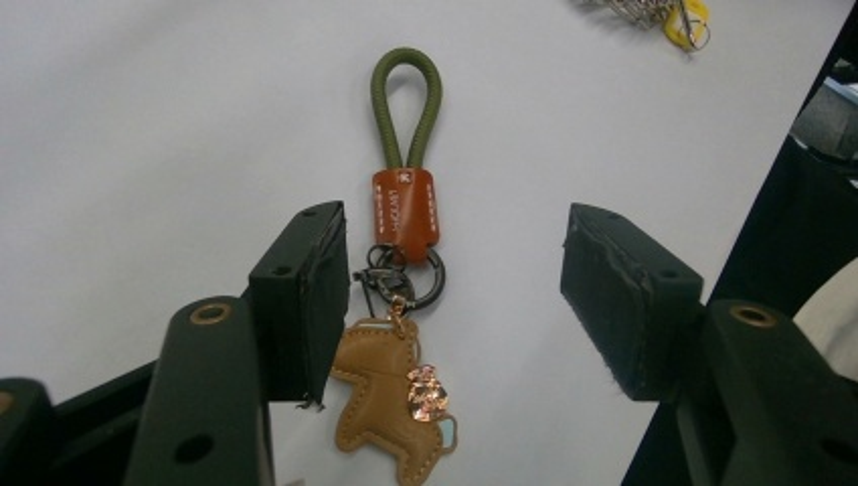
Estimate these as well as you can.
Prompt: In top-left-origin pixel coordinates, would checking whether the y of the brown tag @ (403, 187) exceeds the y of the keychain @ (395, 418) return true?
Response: no

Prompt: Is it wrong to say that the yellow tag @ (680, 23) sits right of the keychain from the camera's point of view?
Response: no

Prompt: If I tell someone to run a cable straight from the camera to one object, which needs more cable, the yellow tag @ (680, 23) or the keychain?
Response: the yellow tag

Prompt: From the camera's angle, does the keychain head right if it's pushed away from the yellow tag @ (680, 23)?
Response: no

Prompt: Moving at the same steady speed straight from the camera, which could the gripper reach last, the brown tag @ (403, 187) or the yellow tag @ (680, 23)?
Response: the yellow tag

